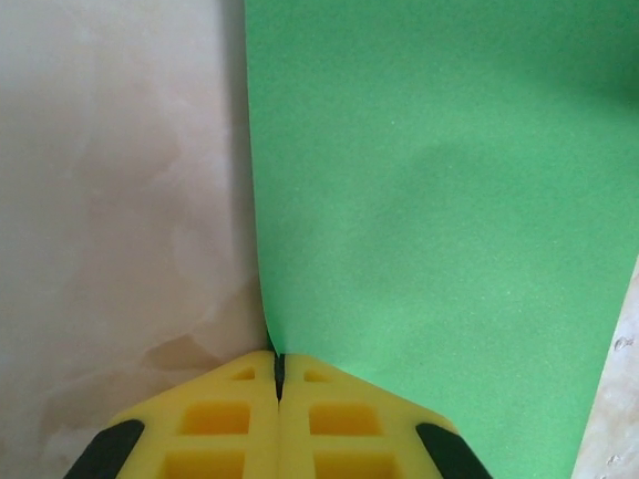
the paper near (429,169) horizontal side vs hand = right
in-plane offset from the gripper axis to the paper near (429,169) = 3.0 cm right, 4.1 cm up
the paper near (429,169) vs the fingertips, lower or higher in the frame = higher
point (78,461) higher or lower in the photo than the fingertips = lower
